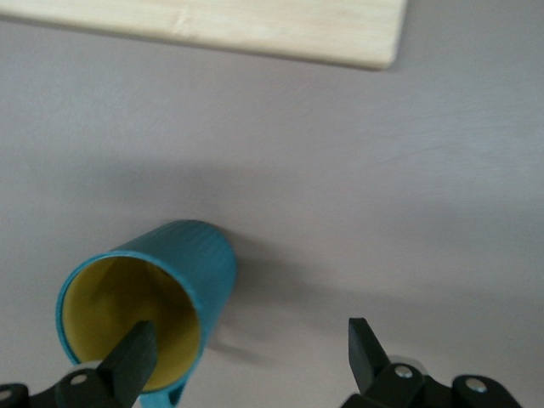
distance, fingertips to the cutting board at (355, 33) - 7.4 inches.
